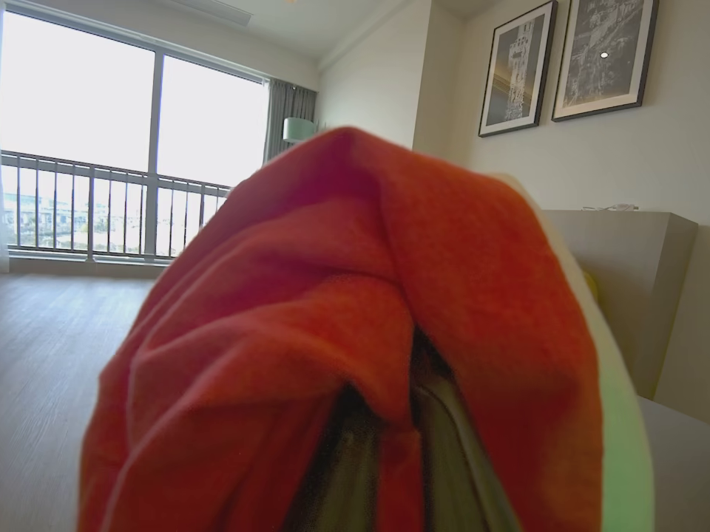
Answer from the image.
Am I right that the spot at pixel 69,386 is closer to the camera than the spot at pixel 205,107, or not? Write 1 for yes and 0 for no.

1

Which one is farther, camera-wise: the spot at pixel 625,142 or the spot at pixel 187,112?

The spot at pixel 187,112.

i need the depth for the spot at pixel 167,160
(Unit: meters)

3.36 meters.

camera to the spot at pixel 285,54 distance pls
(Unit: meters)

3.44 meters.

How far into the scene is the spot at pixel 2,398, counting from the camera (meters)?

1.24 meters.

